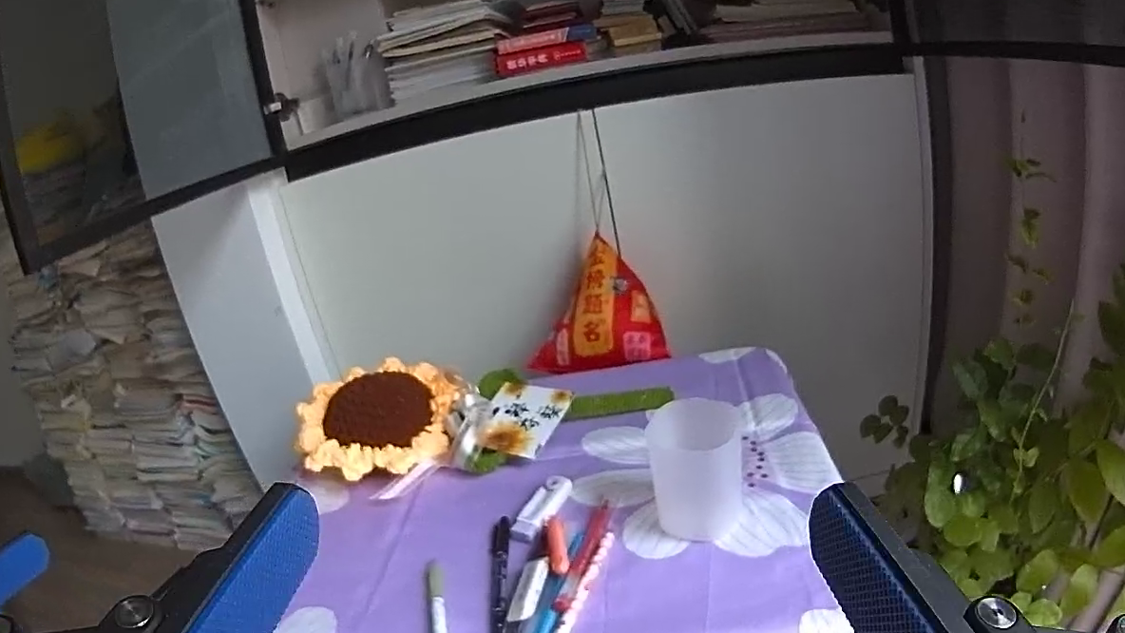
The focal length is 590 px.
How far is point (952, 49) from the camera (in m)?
0.62
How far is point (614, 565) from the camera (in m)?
0.43
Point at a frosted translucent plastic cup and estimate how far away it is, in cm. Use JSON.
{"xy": [699, 457], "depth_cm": 40.3}
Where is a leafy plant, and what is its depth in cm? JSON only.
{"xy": [1021, 500], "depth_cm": 50.0}
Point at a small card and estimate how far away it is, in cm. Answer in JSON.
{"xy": [524, 414], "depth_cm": 62.1}
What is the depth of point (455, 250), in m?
0.90
